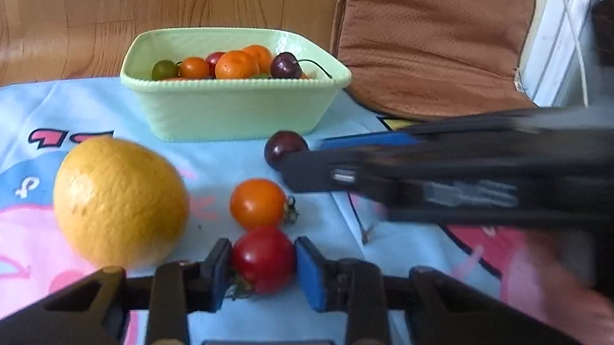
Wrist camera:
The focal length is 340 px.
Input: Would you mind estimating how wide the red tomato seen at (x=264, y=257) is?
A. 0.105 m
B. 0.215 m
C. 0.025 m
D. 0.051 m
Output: C.
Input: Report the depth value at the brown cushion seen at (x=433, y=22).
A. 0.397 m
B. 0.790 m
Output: A.
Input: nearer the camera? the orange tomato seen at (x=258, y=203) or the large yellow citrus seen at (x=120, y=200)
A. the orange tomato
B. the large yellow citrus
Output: B.
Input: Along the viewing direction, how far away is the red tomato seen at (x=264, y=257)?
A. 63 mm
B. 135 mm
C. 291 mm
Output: B.
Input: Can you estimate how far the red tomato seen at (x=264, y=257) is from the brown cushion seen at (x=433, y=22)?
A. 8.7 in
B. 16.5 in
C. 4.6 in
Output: B.
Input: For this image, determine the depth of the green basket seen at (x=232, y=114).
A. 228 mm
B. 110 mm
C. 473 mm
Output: A.
